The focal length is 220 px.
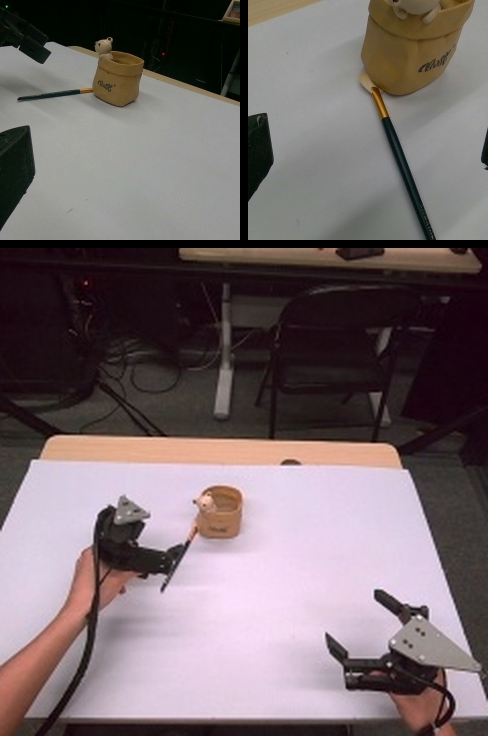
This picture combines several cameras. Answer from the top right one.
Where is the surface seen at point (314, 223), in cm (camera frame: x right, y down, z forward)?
(-3.5, 6.8, 14.0)

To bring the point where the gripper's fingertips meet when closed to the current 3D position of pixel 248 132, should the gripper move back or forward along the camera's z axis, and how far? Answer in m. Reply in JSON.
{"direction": "back", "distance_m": 0.045}

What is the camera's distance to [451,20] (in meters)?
0.150

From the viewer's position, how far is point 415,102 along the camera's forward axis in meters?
0.197

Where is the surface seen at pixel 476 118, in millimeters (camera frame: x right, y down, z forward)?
(93, -1, 189)

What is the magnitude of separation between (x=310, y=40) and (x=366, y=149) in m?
0.148

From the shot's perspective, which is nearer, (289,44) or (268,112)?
(268,112)

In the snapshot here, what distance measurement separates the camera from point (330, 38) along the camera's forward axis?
9.63 inches

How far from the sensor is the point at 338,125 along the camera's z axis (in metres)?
0.182

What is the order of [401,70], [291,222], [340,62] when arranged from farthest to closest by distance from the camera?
[340,62] → [401,70] → [291,222]

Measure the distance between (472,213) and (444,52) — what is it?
12.0 centimetres

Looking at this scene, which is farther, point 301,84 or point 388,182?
point 301,84

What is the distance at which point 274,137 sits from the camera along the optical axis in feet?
0.571

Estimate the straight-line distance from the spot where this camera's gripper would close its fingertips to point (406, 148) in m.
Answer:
0.064

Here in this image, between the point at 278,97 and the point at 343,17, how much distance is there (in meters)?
0.137

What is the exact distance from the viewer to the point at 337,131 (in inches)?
7.04

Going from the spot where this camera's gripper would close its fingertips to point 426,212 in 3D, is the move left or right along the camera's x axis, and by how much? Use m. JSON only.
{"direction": "right", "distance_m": 0.033}

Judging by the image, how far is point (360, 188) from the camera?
6.05 inches

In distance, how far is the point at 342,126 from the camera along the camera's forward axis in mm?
181

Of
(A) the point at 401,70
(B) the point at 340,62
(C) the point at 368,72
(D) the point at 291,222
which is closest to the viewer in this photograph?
(D) the point at 291,222

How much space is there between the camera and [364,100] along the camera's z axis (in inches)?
7.74

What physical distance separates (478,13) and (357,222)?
0.930ft

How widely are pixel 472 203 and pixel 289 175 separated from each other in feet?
0.428

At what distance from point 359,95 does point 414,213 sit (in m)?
0.108

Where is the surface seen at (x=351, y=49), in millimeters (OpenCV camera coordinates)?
(-18, -76, 235)

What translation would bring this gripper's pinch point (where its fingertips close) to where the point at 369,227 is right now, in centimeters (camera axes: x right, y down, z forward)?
(-0.6, 6.2, 2.6)

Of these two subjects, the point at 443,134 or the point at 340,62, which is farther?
the point at 340,62
